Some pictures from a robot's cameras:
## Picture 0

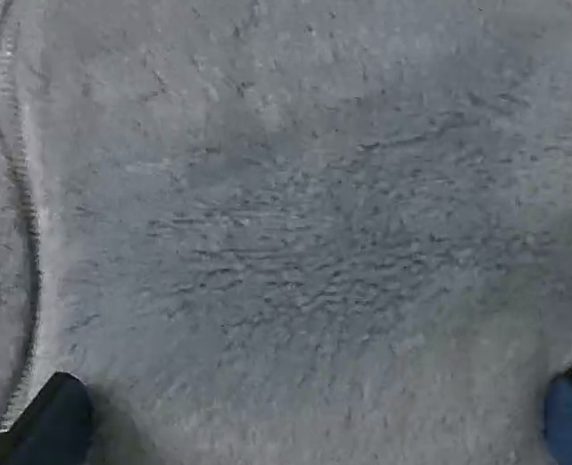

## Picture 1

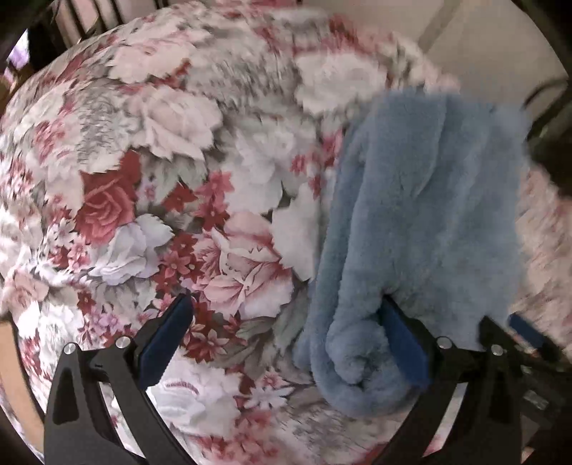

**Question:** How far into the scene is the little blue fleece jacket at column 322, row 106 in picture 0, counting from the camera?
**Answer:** 0.114 meters

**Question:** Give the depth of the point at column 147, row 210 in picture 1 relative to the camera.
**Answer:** 0.129 meters

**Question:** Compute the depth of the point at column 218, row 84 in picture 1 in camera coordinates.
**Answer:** 0.143 meters

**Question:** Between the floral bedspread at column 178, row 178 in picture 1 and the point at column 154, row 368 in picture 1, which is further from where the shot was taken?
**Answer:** the floral bedspread at column 178, row 178 in picture 1

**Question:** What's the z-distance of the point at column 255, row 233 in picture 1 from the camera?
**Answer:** 0.136 meters

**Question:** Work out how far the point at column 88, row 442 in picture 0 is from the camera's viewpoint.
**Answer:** 0.111 meters

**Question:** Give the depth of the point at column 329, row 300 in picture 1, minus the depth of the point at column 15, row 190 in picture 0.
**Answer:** -0.021 meters

